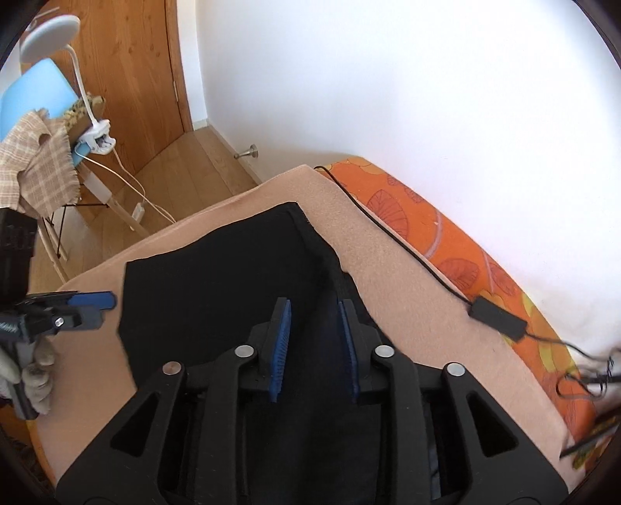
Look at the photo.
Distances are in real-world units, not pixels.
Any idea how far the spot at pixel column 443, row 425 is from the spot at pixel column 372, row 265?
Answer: 16.7 centimetres
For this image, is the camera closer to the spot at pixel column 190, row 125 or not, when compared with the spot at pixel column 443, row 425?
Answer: No.
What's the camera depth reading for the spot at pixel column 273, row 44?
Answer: Looks like 37.1 centimetres.
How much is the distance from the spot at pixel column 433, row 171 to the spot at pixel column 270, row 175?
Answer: I'd say 54.5 centimetres.
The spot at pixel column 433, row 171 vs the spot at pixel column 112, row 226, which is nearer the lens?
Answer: I'd say the spot at pixel column 433, row 171.
